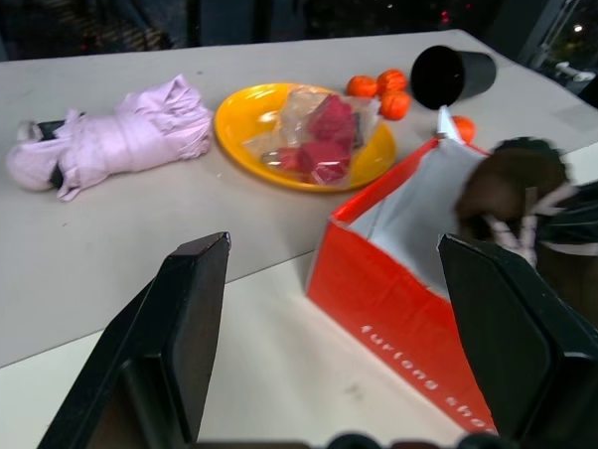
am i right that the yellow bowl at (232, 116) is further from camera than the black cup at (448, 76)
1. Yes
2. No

2. No

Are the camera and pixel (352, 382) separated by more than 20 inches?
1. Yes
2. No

2. No

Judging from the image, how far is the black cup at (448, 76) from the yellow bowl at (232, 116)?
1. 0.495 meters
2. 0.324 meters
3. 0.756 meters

2. 0.324 meters

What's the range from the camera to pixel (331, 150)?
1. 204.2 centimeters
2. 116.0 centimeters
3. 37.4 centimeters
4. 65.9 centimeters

3. 37.4 centimeters

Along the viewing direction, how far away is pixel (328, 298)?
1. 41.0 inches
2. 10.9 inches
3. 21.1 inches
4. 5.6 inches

2. 10.9 inches

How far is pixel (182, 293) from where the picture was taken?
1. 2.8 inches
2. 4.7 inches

1. 2.8 inches

